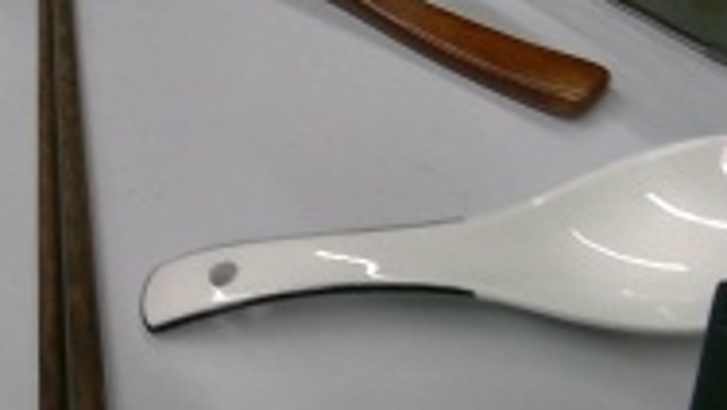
the chopsticks at 63,315 depth value = 175 mm
depth offset the spot at pixel 485,121 relative to the spot at pixel 117,319 = 33 mm
Euclidean distance the spot at pixel 141,67 to the chopsticks at 63,315 = 82 mm
camera range to the spot at pixel 291,257 = 170 mm
depth of the spot at pixel 527,102 = 211 mm
the spot at pixel 175,125 z distance from camera = 213 mm
Distance (the spot at pixel 117,319, the spot at pixel 175,125) = 59 mm
the spot at pixel 141,67 z distance from camera = 229 mm
